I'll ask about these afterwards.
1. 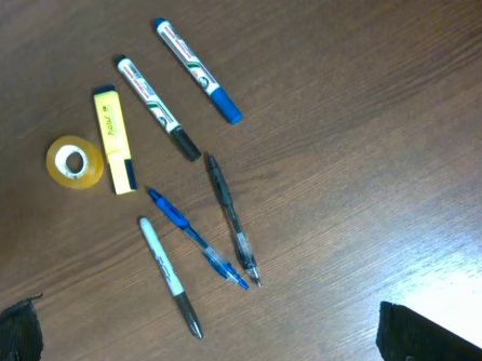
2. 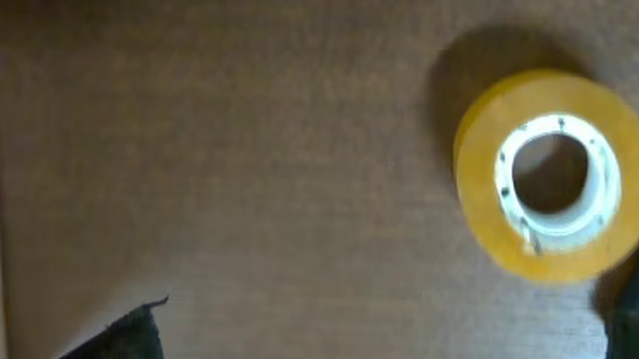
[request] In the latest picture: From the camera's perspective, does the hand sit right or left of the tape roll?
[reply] Left
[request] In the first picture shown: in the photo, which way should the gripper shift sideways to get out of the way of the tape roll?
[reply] Right
